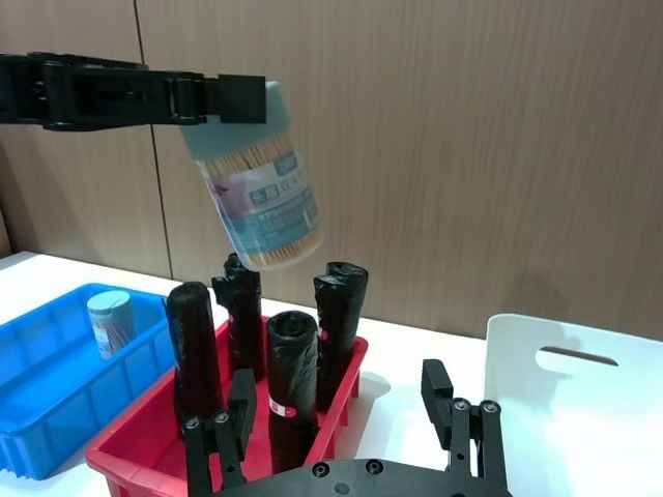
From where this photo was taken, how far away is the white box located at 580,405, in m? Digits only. 0.454
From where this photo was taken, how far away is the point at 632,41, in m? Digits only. 0.437
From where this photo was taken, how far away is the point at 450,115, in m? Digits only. 0.521
